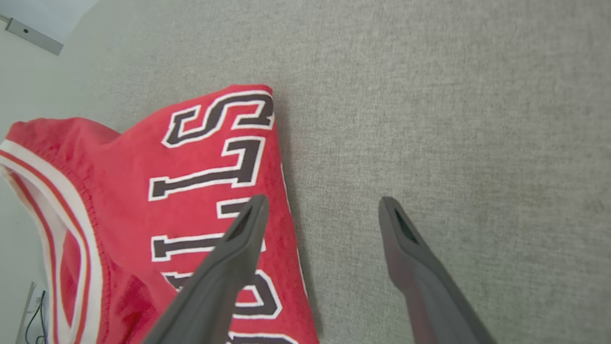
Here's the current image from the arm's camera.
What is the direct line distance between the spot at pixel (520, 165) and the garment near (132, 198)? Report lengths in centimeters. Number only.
19.8
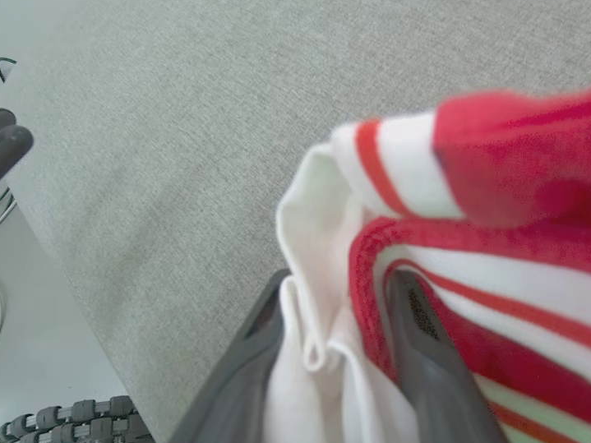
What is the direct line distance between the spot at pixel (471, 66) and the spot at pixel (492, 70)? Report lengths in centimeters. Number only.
1.0
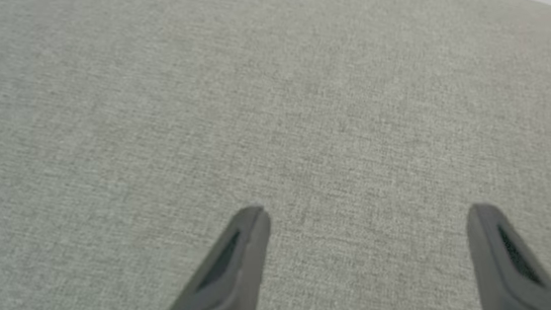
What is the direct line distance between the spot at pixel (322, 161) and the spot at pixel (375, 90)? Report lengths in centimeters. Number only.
5.8
